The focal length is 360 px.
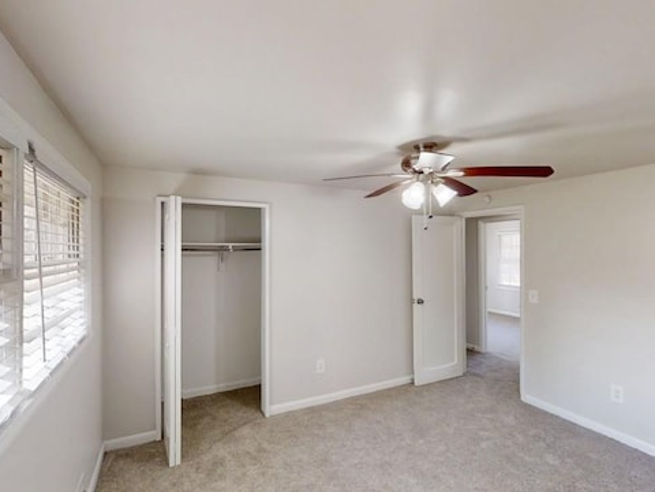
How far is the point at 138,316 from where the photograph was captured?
282 centimetres

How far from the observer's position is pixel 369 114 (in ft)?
5.85

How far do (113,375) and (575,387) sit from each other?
400 cm

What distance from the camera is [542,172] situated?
1.90m

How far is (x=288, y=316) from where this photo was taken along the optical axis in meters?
3.47

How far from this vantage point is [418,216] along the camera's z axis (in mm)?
4180

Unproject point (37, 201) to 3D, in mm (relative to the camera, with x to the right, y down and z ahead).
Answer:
(-1150, -176, 1356)

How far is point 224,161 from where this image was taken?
2.67 meters

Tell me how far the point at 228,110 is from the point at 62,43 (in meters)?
0.70

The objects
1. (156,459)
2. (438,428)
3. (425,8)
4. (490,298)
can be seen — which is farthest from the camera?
(490,298)

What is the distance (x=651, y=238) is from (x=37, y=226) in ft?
13.0

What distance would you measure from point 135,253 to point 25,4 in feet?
6.95

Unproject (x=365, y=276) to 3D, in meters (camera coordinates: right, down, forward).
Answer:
(0.40, 0.34, 3.93)

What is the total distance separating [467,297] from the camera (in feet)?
18.7

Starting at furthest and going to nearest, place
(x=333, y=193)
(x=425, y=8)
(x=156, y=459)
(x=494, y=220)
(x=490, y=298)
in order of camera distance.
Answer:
(x=490, y=298)
(x=494, y=220)
(x=333, y=193)
(x=156, y=459)
(x=425, y=8)

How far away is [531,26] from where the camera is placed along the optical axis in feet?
3.65

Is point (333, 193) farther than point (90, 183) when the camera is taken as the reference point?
Yes

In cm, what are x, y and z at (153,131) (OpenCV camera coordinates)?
(-100, -65, 199)

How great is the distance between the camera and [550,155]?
2.60 metres

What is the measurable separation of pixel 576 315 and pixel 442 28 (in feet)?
10.6

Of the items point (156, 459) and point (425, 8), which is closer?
point (425, 8)

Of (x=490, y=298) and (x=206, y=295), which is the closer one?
(x=206, y=295)

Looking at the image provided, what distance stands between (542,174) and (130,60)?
6.44ft
